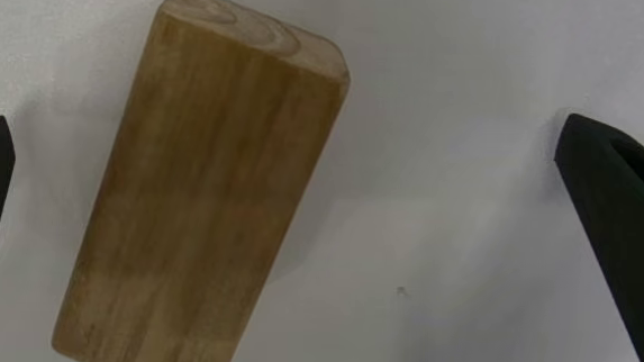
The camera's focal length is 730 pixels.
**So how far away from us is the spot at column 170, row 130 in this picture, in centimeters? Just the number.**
10

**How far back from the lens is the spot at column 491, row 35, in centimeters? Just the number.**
13

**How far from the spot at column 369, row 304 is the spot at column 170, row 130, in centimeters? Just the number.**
6

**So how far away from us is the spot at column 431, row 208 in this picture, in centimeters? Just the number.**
14

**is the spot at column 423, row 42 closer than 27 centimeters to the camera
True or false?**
true

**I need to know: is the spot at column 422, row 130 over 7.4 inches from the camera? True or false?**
false

